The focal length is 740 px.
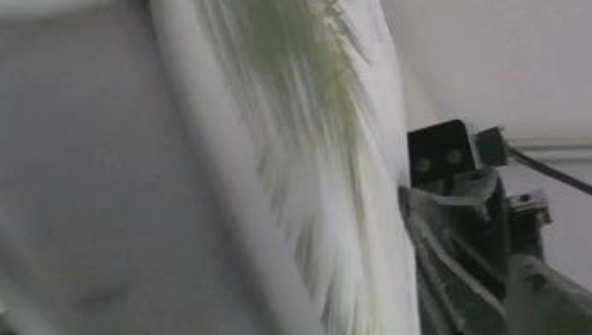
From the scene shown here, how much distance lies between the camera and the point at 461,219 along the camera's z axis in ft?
1.067

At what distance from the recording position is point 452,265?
0.283m

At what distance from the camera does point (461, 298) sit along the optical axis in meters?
0.291

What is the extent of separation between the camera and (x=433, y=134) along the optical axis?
0.414m

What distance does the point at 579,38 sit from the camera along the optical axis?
78.4 cm

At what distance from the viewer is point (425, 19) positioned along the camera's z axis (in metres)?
0.806

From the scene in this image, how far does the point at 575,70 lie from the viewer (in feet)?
2.755
